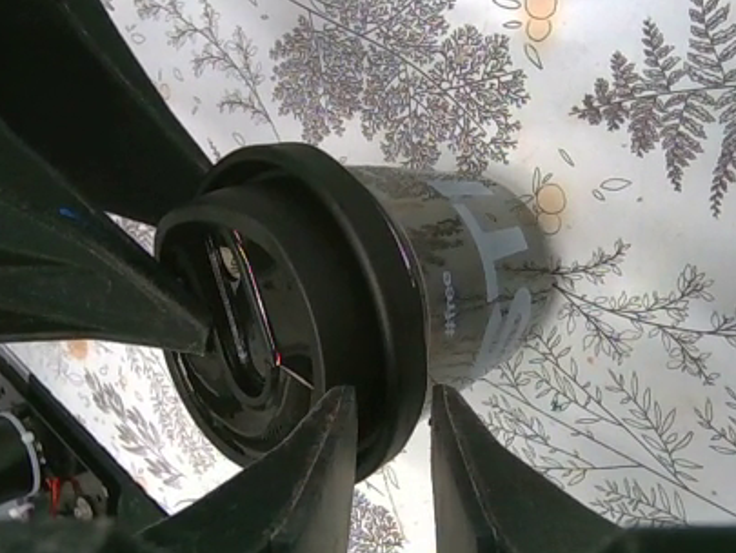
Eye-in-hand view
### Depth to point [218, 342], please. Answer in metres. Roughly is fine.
Around 0.18 metres.

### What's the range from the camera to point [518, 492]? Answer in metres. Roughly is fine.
About 0.09 metres from the camera.

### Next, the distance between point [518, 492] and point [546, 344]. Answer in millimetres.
Approximately 156 millimetres.

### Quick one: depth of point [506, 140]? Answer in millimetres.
Estimated at 236 millimetres.

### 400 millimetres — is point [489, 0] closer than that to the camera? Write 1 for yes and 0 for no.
1

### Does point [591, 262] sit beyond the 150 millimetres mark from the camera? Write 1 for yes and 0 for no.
1

